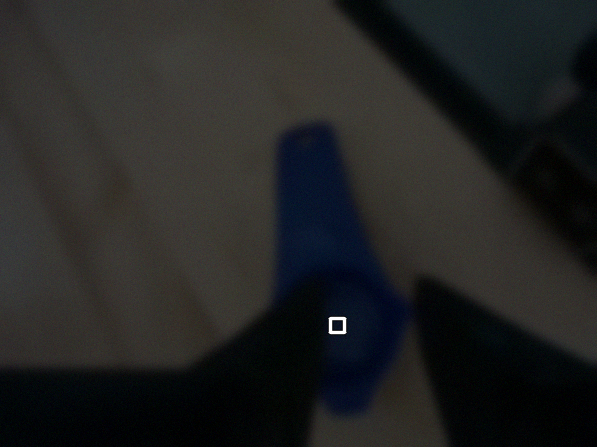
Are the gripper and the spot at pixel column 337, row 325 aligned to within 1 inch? No
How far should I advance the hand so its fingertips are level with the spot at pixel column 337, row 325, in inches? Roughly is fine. 2 inches
